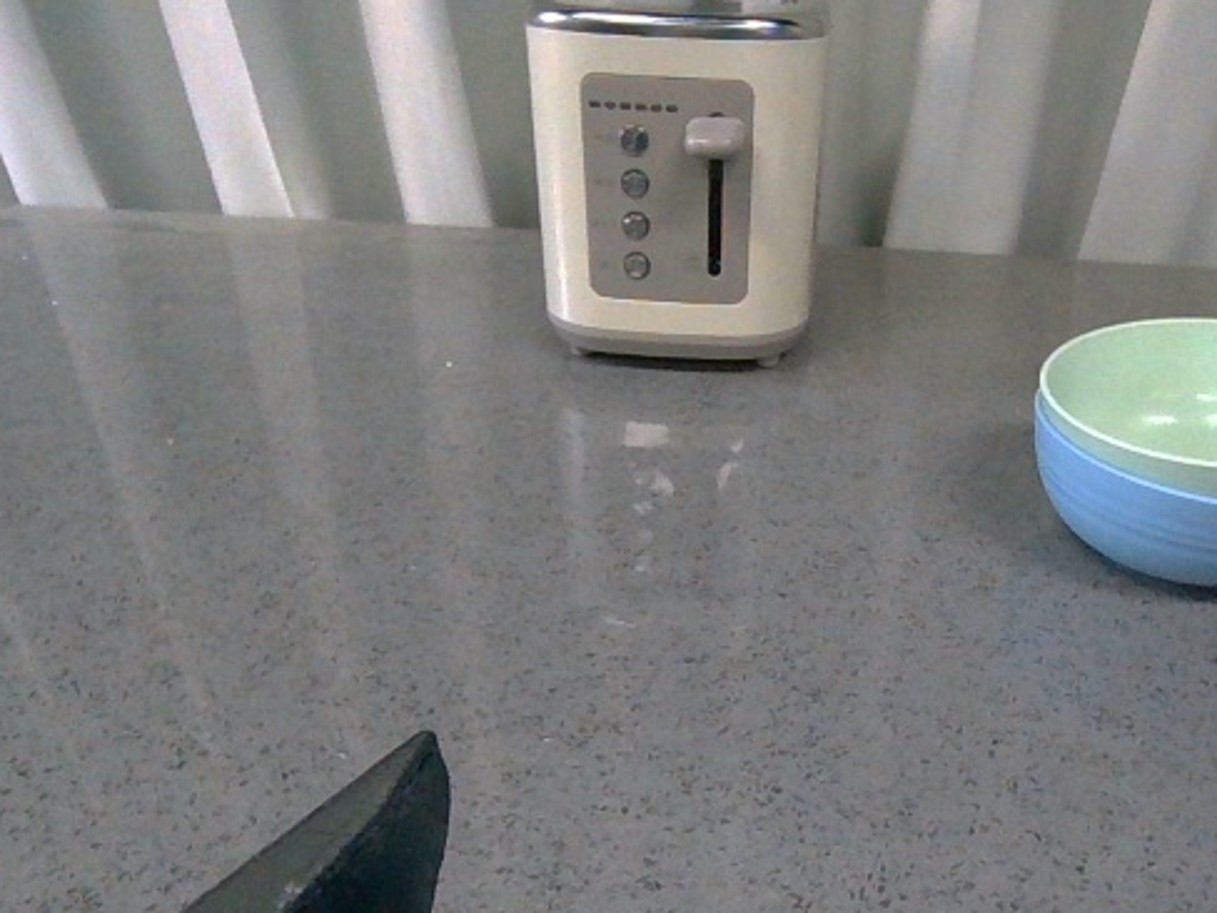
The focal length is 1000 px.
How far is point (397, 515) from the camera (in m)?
0.419
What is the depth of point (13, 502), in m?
0.415
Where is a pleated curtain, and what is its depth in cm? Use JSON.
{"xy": [1086, 98], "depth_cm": 74.5}
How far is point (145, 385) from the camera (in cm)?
52.3
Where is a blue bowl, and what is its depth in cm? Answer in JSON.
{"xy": [1203, 520], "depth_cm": 34.6}
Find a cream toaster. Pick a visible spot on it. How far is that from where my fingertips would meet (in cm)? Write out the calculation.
Where the fingertips would meet: pixel (847, 771), depth ≈ 10.2 cm
Cream toaster: pixel (679, 168), depth ≈ 48.7 cm
Ahead = object depth − fingertip depth = 48.7 − 10.2 = 38.5 cm
Right of the fingertips ≈ -4.8 cm
Down from the fingertips ≈ -21.4 cm
Distance = √(ahead² + right² + down²) = √(38.5² + (-4.8)² + (-21.4)²) = 44.3 cm
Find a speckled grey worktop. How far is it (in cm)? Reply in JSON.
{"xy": [711, 722], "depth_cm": 31.7}
